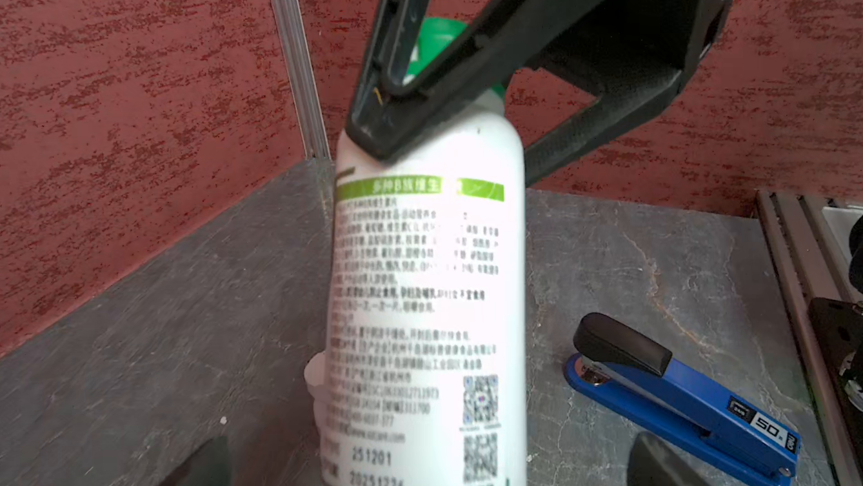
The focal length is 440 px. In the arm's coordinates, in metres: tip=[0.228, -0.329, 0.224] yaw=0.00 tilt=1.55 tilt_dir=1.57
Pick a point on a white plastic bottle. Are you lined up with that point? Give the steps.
White plastic bottle: at (427, 416)
Going straight down, the gripper lands at: (425, 463)
Gap right in the picture ≈ 0.002 m
Gap up in the picture ≈ 0.000 m
Picture right, in the arm's axes = (cos(yaw), sin(yaw)) = (cos(0.00), sin(0.00)) = (1.000, 0.000)
Picture up, in the arm's axes = (-sin(yaw), cos(yaw)) = (0.000, 1.000)
Move = gap right × picture right + gap up × picture up = 0.002 × (1.000, 0.000) + 0.000 × (0.000, 1.000) = (0.002, 0.000) m
New position = tip + move = (0.228, -0.329) + (0.002, 0.000) = (0.230, -0.329) m
Distance to move = √(0.002² + 0.000²) = 0.002 m
Lined up (within 0.02 m)? 0.002 < 0.02, so yes
